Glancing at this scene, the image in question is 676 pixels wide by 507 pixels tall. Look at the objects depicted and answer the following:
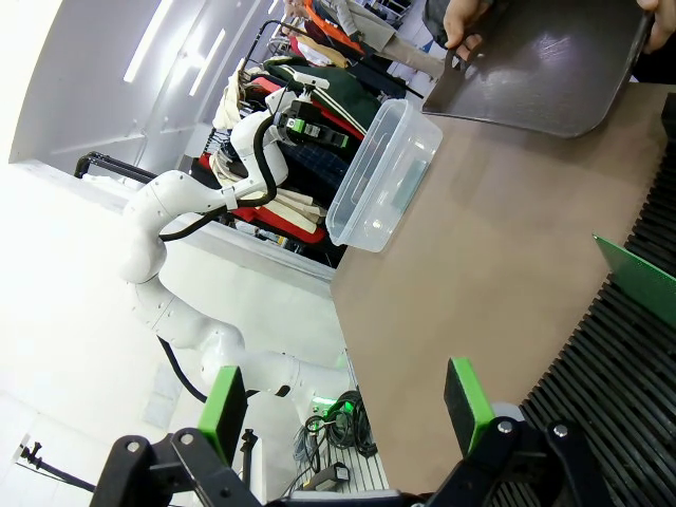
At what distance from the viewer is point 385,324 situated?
2.203 ft

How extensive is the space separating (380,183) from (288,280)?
147.6cm

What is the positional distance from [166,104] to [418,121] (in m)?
4.246

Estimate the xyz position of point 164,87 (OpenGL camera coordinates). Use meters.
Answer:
(-1.913, 1.914, -3.595)

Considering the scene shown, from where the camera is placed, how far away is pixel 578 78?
12.15 inches

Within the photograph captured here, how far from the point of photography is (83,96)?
2120 millimetres

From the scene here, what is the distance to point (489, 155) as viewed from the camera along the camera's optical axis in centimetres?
54.9

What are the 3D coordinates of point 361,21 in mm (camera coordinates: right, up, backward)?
(191, 1989, -2738)

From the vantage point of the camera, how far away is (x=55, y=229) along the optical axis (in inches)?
65.97

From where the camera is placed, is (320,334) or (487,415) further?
(320,334)

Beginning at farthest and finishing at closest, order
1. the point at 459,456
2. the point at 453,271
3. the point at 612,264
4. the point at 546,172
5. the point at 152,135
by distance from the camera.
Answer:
the point at 152,135
the point at 453,271
the point at 546,172
the point at 459,456
the point at 612,264

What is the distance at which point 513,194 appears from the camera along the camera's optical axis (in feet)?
1.517

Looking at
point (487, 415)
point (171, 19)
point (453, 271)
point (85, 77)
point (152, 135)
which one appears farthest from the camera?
point (152, 135)

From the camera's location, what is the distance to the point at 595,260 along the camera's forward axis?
0.308m

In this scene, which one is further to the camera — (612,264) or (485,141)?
(485,141)

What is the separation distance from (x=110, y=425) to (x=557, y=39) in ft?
9.850

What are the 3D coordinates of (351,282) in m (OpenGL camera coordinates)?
(0.030, -0.050, -0.910)

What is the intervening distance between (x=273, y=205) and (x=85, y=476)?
251.9 cm

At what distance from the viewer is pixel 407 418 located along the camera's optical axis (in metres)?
0.494

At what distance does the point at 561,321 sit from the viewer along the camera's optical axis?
0.323 m

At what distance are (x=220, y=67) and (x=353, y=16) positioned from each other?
3.320m

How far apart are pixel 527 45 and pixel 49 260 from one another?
2.307 metres

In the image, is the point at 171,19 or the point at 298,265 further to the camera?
the point at 171,19
